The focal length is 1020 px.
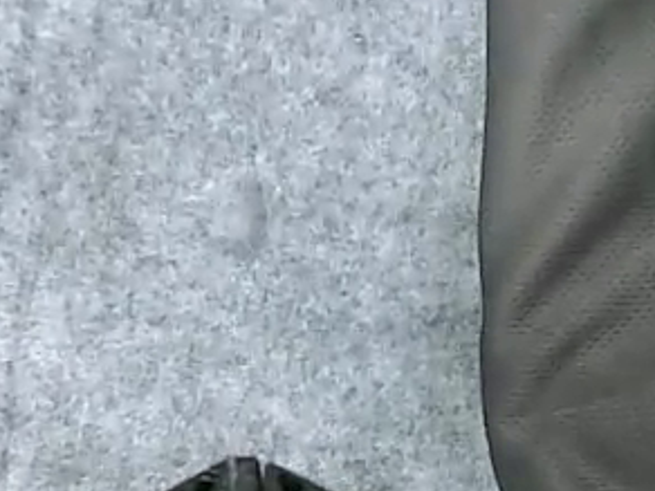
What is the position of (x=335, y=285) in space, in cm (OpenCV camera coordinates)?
(0.1, 0.8, 19.0)

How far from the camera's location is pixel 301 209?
0.19m

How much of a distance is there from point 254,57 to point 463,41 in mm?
38

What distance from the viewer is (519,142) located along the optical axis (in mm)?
189

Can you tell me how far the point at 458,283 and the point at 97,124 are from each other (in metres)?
0.07

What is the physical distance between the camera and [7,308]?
19.0 cm

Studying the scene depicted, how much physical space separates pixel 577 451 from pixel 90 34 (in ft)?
0.40

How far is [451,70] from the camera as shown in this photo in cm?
19.1

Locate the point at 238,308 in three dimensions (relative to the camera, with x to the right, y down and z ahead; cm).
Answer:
(-1.7, 1.2, 19.0)

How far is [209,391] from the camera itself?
190 millimetres

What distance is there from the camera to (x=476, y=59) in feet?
0.63

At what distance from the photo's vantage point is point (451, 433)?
18.9 cm

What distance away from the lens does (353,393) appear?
0.19m

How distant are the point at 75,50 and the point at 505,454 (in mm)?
110

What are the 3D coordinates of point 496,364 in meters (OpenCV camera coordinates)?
(0.032, 0.022, 0.189)

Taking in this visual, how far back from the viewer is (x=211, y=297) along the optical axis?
0.19 m
